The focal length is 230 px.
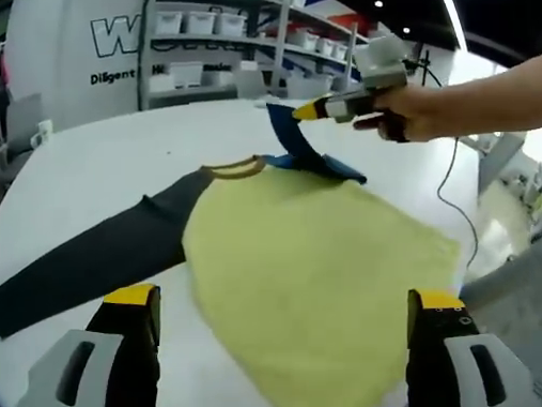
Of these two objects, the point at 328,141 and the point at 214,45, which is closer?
the point at 328,141

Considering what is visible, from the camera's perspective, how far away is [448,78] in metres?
3.567

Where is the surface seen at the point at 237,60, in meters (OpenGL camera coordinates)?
(-0.456, 1.871, -2.551)

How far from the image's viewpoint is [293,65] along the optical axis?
3.133 meters

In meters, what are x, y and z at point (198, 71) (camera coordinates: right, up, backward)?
(-0.783, 1.377, -2.017)

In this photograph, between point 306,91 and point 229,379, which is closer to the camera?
point 229,379

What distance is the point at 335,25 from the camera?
8.074 ft

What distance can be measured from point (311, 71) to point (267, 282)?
13.156 ft

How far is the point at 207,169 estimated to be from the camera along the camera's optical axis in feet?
1.366

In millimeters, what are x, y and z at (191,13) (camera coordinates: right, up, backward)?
(-757, 1725, -1449)

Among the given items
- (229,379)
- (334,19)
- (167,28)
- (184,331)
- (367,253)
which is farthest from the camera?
(334,19)

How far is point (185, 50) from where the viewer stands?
2.076 meters

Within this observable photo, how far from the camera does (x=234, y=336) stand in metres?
0.175

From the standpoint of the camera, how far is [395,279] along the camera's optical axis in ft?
0.788

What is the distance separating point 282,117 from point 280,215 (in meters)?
0.169

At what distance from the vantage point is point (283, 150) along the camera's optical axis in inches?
21.83

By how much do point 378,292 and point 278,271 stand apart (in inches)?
4.67

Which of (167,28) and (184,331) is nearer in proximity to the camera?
(184,331)

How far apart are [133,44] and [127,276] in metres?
2.651

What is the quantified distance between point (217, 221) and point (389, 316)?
9.58 inches

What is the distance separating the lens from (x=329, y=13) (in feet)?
9.855

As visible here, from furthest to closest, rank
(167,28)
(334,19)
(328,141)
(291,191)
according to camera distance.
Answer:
(334,19)
(167,28)
(328,141)
(291,191)

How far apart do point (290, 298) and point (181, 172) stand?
1.014 feet
